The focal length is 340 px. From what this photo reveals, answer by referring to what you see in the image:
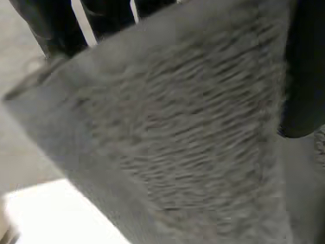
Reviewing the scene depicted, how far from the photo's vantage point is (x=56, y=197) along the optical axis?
21.23 inches

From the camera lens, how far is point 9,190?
65.1cm

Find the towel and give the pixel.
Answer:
[186,159]

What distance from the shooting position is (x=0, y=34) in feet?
2.034

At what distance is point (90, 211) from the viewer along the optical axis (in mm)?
458

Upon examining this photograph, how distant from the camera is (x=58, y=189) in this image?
0.582m
